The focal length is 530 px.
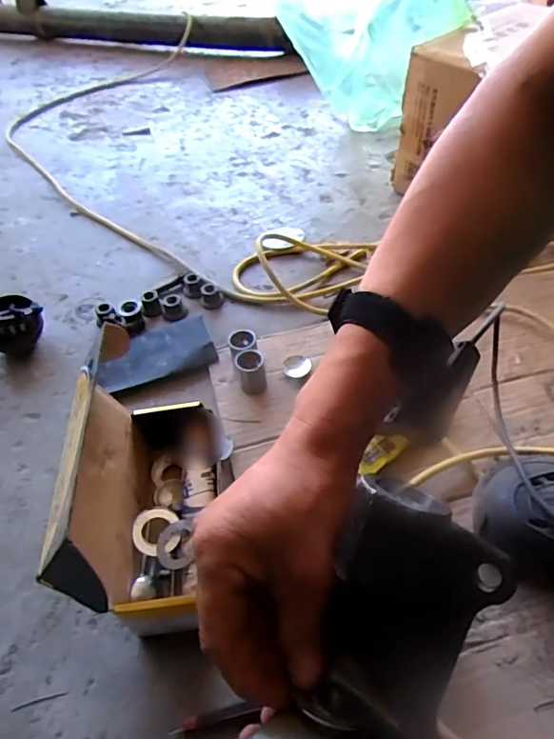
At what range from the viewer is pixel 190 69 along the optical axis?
1177mm

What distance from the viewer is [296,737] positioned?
244mm

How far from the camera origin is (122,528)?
0.41 m

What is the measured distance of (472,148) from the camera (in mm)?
280

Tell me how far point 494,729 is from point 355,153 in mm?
810

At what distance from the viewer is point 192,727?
14.36 inches

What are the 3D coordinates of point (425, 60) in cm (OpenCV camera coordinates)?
(18.0, -37.3, 63.9)

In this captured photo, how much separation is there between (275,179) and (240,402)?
0.46 m

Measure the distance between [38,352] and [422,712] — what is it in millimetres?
538

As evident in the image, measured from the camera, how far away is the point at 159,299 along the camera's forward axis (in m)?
0.65

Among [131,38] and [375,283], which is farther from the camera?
[131,38]

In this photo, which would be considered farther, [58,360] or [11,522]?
[58,360]

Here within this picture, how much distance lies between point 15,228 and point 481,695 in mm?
821

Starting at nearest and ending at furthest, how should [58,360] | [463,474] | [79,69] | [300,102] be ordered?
[463,474] → [58,360] → [300,102] → [79,69]

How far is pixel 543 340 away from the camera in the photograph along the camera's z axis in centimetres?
58.9

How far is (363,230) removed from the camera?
756 mm

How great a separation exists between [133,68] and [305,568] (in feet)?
4.18

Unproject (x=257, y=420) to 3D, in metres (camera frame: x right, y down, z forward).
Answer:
(-0.020, 0.052, 0.537)

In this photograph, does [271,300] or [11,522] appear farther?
[271,300]

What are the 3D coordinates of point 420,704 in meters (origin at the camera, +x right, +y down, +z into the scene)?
(0.072, 0.169, 0.266)

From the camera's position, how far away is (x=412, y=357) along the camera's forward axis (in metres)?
0.29

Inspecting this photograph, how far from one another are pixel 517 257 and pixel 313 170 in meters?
0.63

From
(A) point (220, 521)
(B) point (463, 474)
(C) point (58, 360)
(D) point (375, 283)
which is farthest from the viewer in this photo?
(C) point (58, 360)
